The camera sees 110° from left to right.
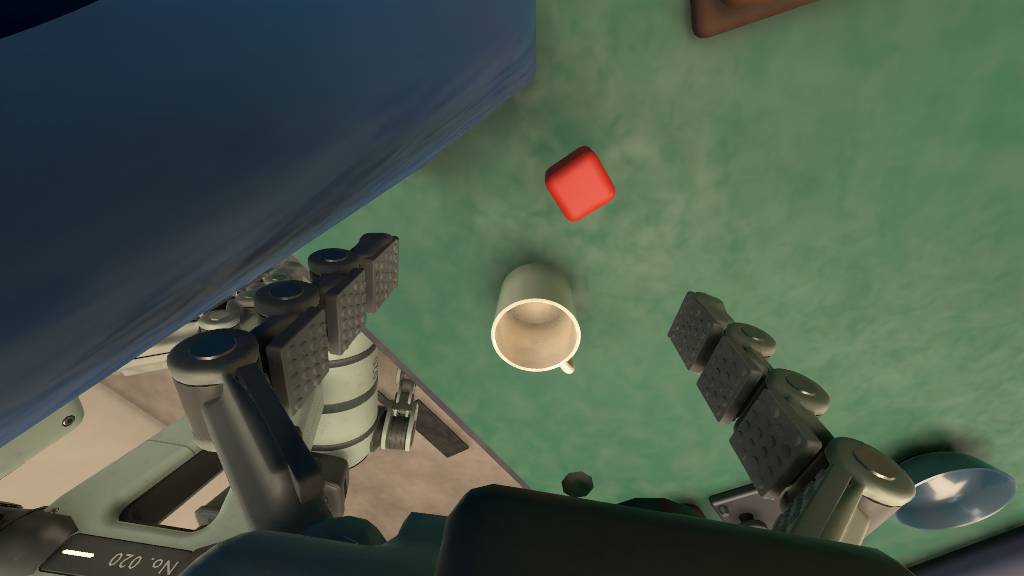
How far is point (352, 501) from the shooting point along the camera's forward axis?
6.658 ft

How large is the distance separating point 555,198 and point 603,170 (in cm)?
4.1

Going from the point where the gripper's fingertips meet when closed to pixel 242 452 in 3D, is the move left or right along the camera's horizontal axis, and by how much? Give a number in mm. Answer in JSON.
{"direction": "left", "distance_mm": 58}

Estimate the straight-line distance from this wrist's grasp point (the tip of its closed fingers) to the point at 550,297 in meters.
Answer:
0.23

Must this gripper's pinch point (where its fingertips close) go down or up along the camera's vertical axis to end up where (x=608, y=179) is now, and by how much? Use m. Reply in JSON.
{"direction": "up", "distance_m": 0.082}

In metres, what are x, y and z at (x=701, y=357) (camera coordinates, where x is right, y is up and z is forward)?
(0.069, -0.025, 0.132)

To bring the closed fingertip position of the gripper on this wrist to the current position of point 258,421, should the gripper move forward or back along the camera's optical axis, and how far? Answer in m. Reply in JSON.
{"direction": "back", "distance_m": 0.086}

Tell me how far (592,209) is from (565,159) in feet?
0.15

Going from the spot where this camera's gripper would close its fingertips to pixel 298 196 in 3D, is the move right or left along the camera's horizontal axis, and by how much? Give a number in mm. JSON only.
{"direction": "left", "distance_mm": 49}

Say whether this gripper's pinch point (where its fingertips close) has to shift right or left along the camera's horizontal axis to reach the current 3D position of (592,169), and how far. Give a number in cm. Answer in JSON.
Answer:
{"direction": "right", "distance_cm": 4.8}

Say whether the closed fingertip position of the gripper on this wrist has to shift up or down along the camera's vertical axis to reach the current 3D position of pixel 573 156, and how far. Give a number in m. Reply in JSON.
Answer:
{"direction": "up", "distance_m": 0.100}

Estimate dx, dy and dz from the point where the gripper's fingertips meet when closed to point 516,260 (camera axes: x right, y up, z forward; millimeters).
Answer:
(-6, 34, 305)

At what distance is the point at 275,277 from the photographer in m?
0.21

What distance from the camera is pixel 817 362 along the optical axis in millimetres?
500

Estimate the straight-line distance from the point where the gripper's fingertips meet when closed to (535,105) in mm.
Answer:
290

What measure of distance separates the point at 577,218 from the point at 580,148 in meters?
0.06

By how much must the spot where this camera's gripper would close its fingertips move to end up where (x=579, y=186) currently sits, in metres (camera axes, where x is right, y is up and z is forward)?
(0.040, 0.077, 0.126)

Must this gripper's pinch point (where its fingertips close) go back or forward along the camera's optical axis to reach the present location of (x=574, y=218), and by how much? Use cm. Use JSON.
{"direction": "forward", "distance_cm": 13.9}

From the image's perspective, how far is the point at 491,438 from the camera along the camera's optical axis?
24.11 inches

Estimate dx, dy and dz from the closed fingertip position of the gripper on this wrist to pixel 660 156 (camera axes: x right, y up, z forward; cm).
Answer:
(14.7, 14.0, 23.8)
